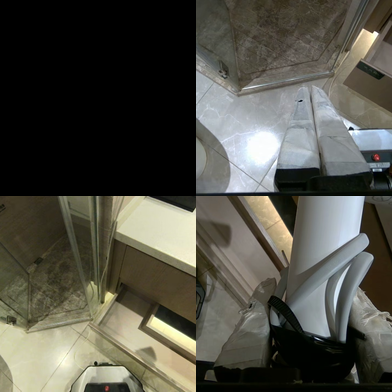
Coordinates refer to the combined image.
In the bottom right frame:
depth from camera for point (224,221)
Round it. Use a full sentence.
The depth of point (224,221) is 0.68 meters.
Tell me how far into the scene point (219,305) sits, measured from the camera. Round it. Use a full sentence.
Point (219,305) has a depth from the camera of 1.00 meters.
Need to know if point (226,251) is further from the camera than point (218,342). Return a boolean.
False
